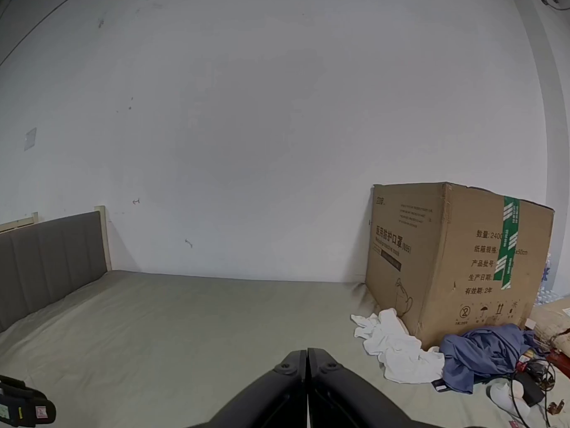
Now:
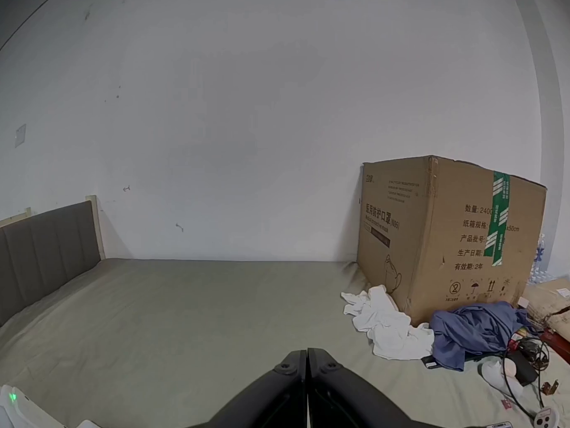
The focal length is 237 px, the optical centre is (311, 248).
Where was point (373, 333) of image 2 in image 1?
[384, 357]
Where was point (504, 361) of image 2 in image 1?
[512, 383]
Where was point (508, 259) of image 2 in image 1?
[516, 282]
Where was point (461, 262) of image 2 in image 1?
[471, 286]
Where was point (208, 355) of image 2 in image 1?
[219, 376]
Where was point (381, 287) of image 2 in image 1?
[392, 310]
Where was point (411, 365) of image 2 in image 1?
[421, 388]
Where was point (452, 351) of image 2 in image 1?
[461, 374]
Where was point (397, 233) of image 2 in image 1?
[408, 257]
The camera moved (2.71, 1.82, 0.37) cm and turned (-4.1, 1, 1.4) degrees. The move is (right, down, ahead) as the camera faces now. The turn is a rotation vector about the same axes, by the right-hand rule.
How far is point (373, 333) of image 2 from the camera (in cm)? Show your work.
In image 1: (384, 357)
Lens distortion: too large to triangulate
Estimated depth ≈ 60.9 cm
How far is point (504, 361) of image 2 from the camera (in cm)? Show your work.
In image 1: (512, 383)
Lens distortion: too large to triangulate
Estimated depth ≈ 42.5 cm
